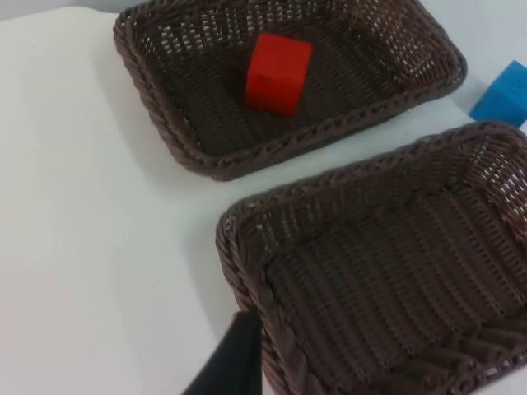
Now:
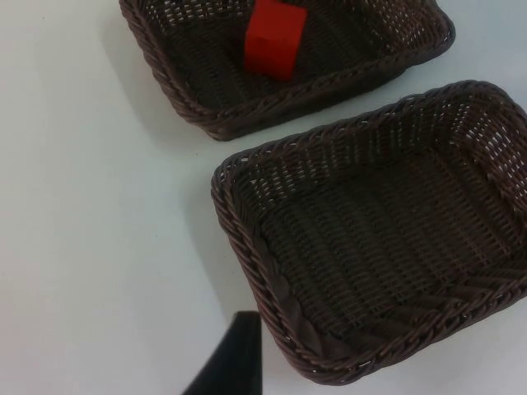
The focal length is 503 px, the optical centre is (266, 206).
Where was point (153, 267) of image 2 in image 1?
[153, 317]
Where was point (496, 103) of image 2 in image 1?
[513, 144]
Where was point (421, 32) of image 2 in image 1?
[430, 65]
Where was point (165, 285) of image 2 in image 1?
[166, 337]
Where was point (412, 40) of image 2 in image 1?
[420, 73]
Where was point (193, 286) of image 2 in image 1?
[195, 337]
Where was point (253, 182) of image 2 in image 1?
[259, 227]
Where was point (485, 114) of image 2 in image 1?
[502, 155]
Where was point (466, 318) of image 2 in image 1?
[481, 380]
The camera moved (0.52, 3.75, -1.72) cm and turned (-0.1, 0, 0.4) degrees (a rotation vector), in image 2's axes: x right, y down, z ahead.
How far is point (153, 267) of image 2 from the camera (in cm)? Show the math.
In image 1: (153, 317)
Lens distortion: small
Corrected for the turn = (153, 317) rotated by (0.1, 0, -0.4) degrees = (154, 317)
Disparity in y = 317 - 267 = 50 px
Pixels from centre = 317 - 206 = 111 px
Depth = (focal length * move down - pixels from centre * move ahead) / disparity = (503 * 3.75 - 111 * (-1.72)) / 50 = (1886.25 - (-190.92)) / 50 = 2077.17 / 50 = 41.5 cm
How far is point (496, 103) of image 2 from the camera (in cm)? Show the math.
In image 1: (513, 144)
Lens distortion: small
Corrected for the turn = (513, 144) rotated by (0.1, 0, -0.4) degrees = (513, 141)
Disparity in y = 141 - 103 = 38 px
Pixels from centre = 141 - 206 = -65 px
Depth = (focal length * move down - pixels from centre * move ahead) / disparity = (503 * 3.75 - (-65) * (-1.72)) / 38 = (1886.25 - 111.8) / 38 = 1774.45 / 38 = 46.7 cm
